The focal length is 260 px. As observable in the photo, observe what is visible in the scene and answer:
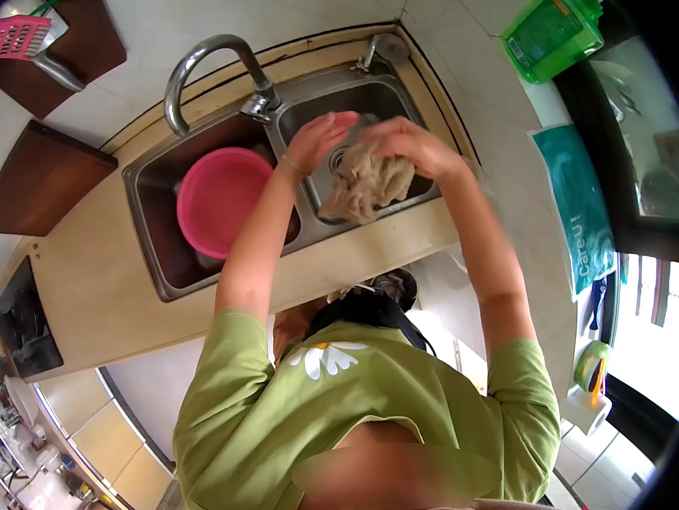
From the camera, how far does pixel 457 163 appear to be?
0.843 feet

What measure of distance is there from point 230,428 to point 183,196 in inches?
24.96

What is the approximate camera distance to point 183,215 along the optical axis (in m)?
0.61

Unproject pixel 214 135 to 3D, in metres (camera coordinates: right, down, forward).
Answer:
(-0.367, -0.369, 0.668)

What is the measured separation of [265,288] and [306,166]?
19.2 cm

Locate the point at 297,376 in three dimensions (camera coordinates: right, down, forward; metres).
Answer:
(-0.038, 0.117, 0.230)

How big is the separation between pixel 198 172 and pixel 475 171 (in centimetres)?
65.7

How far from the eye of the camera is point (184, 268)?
0.61 meters

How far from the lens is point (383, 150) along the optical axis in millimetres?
246

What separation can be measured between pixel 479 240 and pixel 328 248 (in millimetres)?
296

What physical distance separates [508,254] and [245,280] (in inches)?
12.87

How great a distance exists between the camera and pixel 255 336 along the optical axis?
0.25 metres

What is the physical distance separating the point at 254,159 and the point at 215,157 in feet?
0.36

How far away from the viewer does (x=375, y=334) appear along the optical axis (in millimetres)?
403

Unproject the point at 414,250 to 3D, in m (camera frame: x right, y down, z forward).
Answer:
(0.154, -0.011, 0.523)

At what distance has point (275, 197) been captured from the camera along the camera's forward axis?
351 millimetres

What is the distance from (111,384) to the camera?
3.920 ft

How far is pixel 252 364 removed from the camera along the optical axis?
214 millimetres
